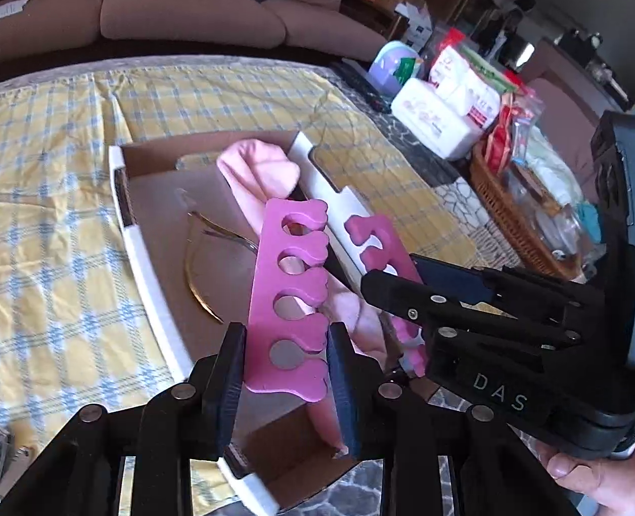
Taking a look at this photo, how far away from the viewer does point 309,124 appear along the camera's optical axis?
1.338 feet

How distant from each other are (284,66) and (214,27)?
457mm

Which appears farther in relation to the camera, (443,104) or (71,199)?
(443,104)

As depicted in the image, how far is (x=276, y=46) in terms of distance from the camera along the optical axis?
901 mm

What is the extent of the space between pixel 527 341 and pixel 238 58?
0.59m

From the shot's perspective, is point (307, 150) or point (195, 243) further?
point (307, 150)

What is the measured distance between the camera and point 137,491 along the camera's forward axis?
0.04 meters

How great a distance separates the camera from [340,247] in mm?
269

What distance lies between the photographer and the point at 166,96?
0.32m

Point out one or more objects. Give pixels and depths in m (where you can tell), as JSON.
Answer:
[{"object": "pink toe separator", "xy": [290, 297]}, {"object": "open cardboard box", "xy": [146, 276], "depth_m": 0.140}]

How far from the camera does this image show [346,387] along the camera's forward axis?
8.3 centimetres

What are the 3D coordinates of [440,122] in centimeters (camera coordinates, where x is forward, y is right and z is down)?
(51.2, 23.4, -24.8)

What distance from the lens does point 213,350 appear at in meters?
0.15

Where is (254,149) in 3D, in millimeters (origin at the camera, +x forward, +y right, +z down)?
(242, -51, -89)

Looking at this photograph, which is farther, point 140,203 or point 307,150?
point 307,150

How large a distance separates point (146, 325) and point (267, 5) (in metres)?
1.25

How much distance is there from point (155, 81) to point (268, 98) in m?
0.17

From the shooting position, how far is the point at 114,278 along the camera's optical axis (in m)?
0.19
